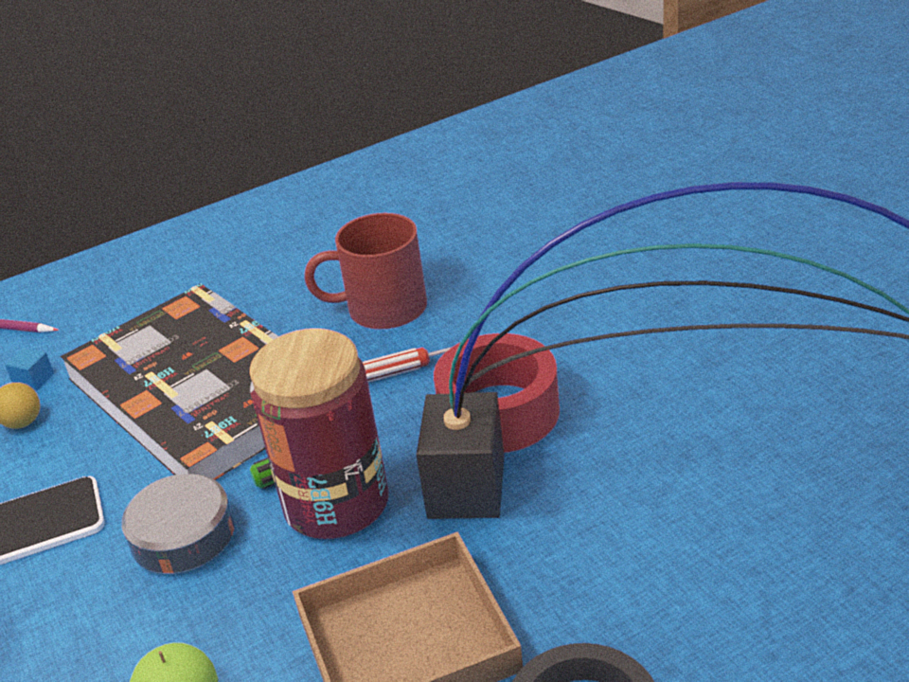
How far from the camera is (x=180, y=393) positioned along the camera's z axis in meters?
1.08

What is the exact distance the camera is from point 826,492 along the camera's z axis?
0.93m

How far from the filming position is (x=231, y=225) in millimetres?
1368

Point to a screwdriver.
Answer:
(399,363)

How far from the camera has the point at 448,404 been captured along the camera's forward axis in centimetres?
95.3

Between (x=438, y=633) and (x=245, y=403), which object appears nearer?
(x=438, y=633)

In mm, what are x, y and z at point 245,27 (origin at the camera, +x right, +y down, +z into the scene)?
(-667, -1000, 3795)

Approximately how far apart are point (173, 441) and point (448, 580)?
0.933ft

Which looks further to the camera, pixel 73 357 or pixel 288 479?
pixel 73 357

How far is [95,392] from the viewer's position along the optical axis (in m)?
1.11

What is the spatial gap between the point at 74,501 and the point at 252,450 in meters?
0.15

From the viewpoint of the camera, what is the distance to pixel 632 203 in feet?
2.76

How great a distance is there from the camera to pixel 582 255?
124.1 cm

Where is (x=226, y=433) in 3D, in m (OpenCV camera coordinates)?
(-0.197, 0.080, 1.025)

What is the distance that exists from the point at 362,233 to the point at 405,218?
0.05m

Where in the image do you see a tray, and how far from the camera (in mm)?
(410, 620), 871 mm

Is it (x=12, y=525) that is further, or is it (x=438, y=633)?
(x=12, y=525)

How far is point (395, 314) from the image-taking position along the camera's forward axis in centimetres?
116.4

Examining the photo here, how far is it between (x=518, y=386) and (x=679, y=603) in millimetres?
284
